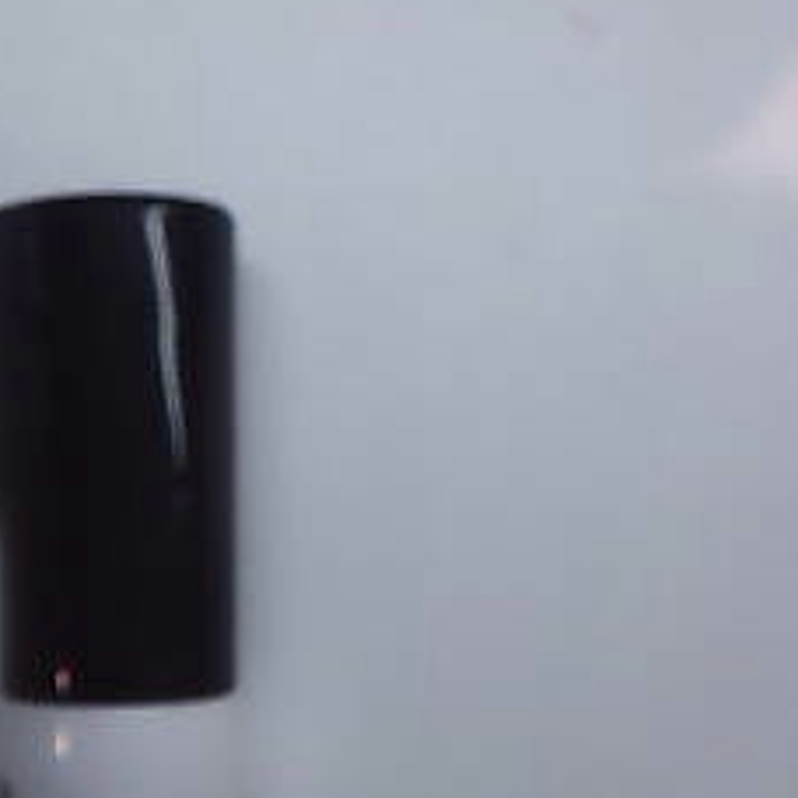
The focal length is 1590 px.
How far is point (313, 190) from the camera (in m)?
0.112
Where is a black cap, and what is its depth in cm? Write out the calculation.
Location: (103, 292)
Edges: (105, 197), (105, 701)
Apparent span = 701 - 197 = 504 px
True span ≈ 3.0 cm
Distance from the camera = focal length * true span / apparent span = 1590 * 3.0 / 504 = 9.5 cm
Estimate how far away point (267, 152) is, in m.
0.113
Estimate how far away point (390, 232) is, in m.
0.112
